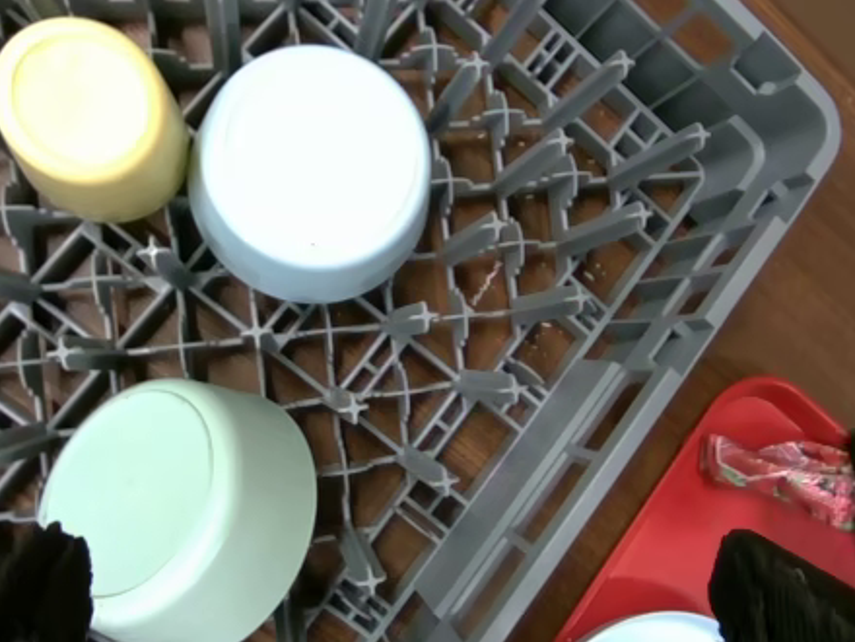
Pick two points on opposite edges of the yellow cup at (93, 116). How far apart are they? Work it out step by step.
Real size ≈ 5.8 cm
Endpoints: (17, 161), (162, 77)
Apparent size = √((162 − 17)² + (161 − 77)²) = 168 px
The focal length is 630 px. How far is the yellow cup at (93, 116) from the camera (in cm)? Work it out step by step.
Distance from the camera = focal length × real size ÷ apparent size = 630 × 5.8 ÷ 168 = 21.8 cm
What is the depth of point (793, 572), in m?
0.077
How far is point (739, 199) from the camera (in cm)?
35.2
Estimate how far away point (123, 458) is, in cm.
25.2
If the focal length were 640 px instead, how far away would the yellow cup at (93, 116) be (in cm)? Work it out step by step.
Distance from the camera = focal length × real size ÷ apparent size = 640 × 5.8 ÷ 168 = 22.1 cm
